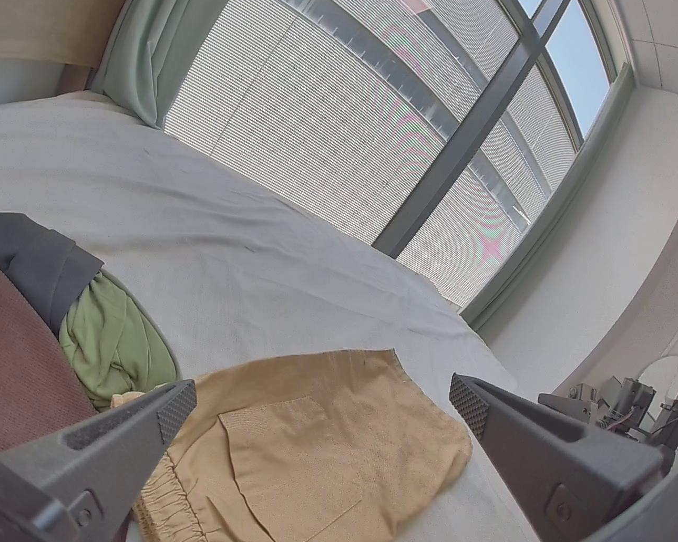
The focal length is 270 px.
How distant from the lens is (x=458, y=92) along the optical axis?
125.5 centimetres

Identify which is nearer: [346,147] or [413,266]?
[346,147]

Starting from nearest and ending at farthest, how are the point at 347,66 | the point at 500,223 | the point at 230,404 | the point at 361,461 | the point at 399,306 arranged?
the point at 230,404 < the point at 361,461 < the point at 399,306 < the point at 347,66 < the point at 500,223

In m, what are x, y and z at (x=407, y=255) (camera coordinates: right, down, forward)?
(0.415, -0.091, 1.639)

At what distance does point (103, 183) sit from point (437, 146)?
1542 mm

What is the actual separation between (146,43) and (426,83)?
1263 mm

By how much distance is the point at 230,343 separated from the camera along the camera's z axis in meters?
0.314

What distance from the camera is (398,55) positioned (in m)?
1.050

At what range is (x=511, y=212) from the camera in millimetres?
1777

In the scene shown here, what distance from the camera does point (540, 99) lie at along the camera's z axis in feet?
4.599

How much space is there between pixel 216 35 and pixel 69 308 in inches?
43.96

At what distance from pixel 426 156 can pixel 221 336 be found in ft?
4.844

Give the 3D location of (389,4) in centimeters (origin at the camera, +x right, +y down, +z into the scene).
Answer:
(26.0, -120.1, 89.3)

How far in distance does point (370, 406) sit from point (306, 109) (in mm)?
1145

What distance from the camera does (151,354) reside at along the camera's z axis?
20.1cm

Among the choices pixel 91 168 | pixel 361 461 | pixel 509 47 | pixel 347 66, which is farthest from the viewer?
pixel 509 47

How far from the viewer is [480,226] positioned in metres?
1.726

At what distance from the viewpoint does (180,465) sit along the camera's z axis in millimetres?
144

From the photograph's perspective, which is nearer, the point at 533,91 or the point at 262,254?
the point at 262,254

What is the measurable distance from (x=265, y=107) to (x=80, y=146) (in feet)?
2.608

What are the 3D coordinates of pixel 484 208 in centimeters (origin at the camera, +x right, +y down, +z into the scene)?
(97.4, -39.6, 166.6)

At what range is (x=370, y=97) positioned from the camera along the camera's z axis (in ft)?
3.706

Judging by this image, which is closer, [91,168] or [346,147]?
[91,168]
